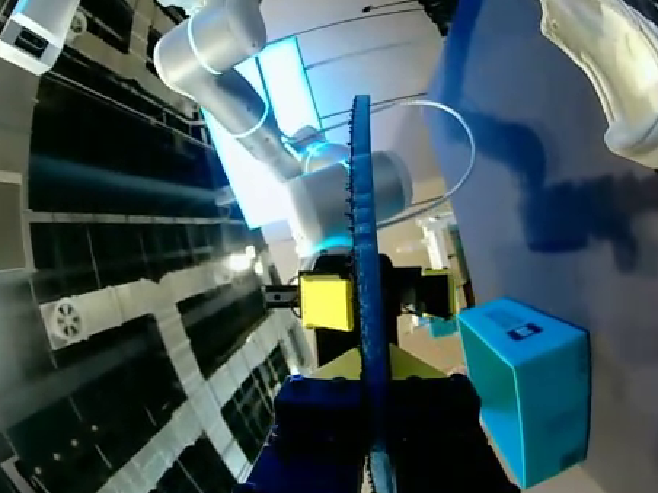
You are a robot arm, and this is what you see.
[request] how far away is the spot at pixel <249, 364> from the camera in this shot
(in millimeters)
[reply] about 5205 millimeters
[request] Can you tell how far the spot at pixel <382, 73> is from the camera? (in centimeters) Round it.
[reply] about 203 centimeters
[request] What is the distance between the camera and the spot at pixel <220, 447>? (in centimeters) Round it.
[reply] about 382 centimeters
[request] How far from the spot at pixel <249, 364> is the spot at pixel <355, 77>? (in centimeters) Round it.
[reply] about 491 centimeters
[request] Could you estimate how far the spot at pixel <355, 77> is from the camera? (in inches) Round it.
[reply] about 81 inches
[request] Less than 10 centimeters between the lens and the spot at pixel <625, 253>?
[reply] no
